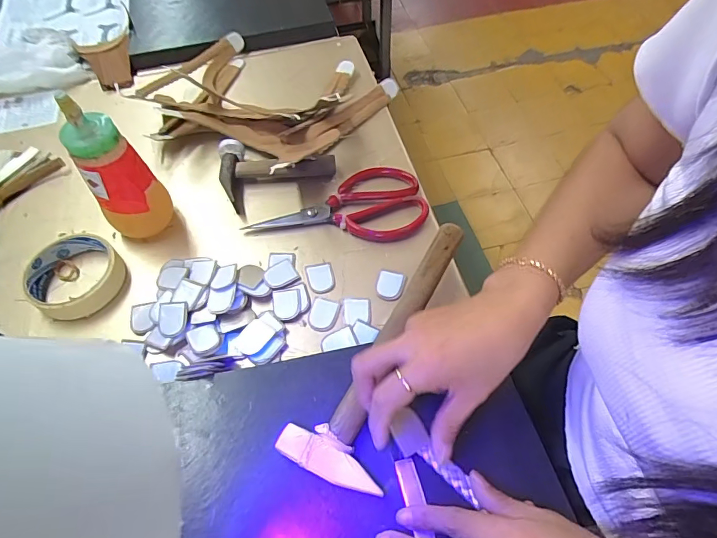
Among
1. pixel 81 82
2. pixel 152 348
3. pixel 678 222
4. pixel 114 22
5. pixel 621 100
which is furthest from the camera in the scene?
pixel 621 100

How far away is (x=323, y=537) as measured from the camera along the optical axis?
311 mm

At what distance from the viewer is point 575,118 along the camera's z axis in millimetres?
1602

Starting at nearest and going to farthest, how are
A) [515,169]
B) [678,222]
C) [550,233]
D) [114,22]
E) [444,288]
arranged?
[678,222] < [550,233] < [444,288] < [114,22] < [515,169]

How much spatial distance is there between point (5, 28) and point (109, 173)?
520 millimetres

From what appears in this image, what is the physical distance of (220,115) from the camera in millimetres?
549

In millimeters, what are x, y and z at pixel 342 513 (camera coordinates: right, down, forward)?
(-11, 175, 317)

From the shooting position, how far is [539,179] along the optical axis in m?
1.468

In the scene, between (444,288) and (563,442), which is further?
(444,288)

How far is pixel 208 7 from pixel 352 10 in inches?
43.40

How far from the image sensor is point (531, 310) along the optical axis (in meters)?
0.311

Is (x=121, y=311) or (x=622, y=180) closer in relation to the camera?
(x=622, y=180)

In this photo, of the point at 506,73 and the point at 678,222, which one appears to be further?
the point at 506,73

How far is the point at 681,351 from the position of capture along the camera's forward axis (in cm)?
19.8

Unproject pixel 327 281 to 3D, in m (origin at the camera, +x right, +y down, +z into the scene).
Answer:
(-0.031, 0.013, 0.441)

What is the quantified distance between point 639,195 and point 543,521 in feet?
0.836

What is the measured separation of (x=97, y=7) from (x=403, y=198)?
64.3 cm

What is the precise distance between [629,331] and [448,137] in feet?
4.797

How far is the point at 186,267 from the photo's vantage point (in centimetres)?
43.7

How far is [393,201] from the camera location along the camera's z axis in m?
0.490

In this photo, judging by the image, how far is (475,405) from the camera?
308mm

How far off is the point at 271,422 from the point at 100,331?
20.1cm

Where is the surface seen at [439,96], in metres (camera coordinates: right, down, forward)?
(0.307, -0.652, 1.679)
